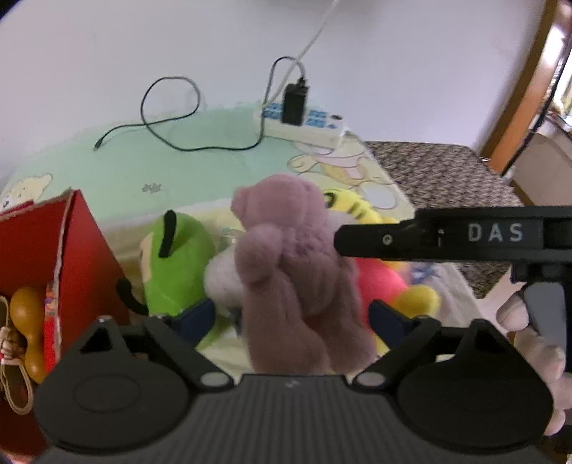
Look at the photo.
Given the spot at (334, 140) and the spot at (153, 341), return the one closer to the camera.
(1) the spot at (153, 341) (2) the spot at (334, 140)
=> 1
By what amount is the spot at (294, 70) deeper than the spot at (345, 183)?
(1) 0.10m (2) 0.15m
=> 1
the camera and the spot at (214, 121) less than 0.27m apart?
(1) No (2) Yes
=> 1
